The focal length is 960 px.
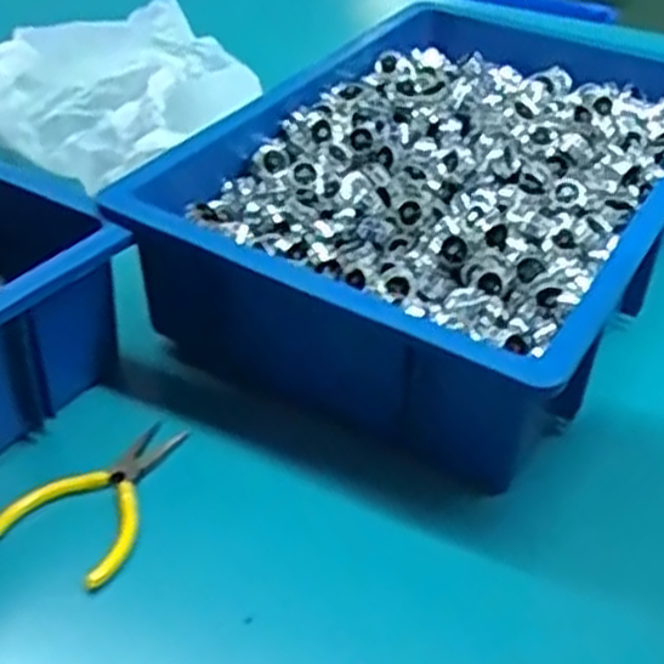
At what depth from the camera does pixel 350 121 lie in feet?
2.37

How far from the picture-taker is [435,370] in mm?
545

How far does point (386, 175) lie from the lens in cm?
69.1

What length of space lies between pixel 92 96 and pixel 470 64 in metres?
0.34

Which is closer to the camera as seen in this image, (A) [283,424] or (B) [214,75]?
(A) [283,424]

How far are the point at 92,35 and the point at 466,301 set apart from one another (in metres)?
0.63

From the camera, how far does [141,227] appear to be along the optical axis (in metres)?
0.59

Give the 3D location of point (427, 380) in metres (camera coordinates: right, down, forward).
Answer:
(0.056, 0.028, 0.553)

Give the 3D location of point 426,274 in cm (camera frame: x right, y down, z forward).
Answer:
(6.3, -3.8, 63.4)

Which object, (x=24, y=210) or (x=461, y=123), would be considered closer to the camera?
(x=24, y=210)

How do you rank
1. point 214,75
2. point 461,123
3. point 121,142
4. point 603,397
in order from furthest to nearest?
point 214,75 > point 121,142 > point 461,123 > point 603,397

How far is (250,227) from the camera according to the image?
0.67m

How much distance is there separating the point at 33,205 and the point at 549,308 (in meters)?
0.35

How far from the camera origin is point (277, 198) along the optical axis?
0.68 meters

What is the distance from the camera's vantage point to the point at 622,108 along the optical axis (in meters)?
0.77

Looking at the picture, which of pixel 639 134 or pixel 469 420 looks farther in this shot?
pixel 639 134

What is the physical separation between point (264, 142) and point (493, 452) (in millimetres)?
292

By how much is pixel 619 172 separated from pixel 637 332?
4.60 inches

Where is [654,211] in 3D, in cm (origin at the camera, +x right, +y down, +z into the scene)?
(20.5, -7.6, 60.3)

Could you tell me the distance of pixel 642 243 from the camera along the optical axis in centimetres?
57.9

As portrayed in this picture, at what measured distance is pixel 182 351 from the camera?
672 mm

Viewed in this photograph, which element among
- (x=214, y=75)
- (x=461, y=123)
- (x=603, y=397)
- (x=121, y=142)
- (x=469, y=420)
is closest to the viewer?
(x=469, y=420)

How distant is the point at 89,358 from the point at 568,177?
34.9 cm
